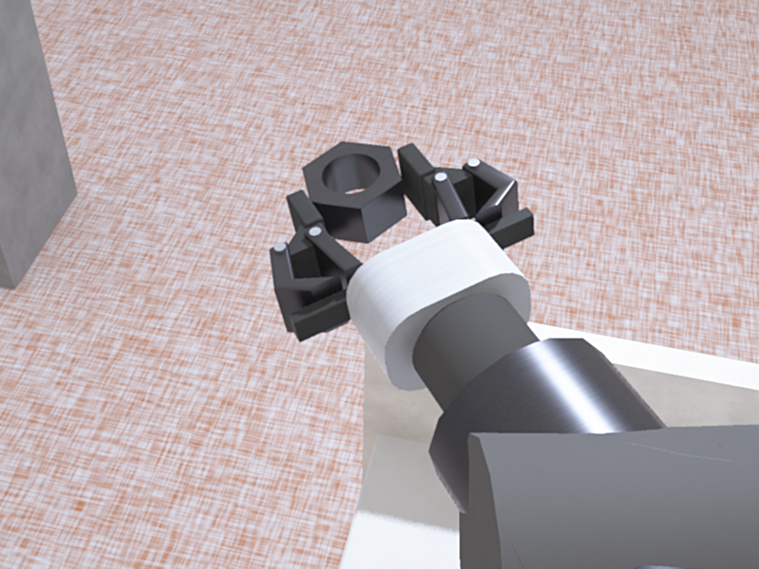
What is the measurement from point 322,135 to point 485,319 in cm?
165.0

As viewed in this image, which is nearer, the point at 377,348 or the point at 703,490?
the point at 703,490

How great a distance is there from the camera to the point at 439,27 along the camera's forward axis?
7.337ft

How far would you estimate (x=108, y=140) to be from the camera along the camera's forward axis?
6.383 feet

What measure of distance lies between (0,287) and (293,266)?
1.403m

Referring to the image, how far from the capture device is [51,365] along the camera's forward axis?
157.4cm

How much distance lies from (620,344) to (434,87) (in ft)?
4.948

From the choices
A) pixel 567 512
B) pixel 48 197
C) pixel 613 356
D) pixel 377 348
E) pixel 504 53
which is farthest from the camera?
pixel 504 53

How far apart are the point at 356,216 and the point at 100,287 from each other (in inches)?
52.84

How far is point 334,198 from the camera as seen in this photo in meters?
0.422

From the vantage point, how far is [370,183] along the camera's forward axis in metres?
0.450

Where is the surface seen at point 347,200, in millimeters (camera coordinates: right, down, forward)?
(-13, -34, 420)

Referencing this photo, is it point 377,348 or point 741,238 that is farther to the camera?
point 741,238

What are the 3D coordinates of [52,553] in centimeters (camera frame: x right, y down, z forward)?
(-42.6, 35.0, 136.0)

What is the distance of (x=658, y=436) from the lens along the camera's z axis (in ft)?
0.975

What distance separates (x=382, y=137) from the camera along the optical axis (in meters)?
1.972

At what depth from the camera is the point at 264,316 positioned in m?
1.653

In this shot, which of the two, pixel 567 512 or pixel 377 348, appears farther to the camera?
pixel 377 348

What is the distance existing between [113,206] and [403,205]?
1.471 metres

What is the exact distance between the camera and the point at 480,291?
1.209 ft

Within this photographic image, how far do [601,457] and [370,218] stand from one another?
0.552 feet

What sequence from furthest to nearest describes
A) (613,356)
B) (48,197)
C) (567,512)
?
1. (48,197)
2. (613,356)
3. (567,512)

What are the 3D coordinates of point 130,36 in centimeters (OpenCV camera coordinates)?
(-52.1, -51.9, 218.4)
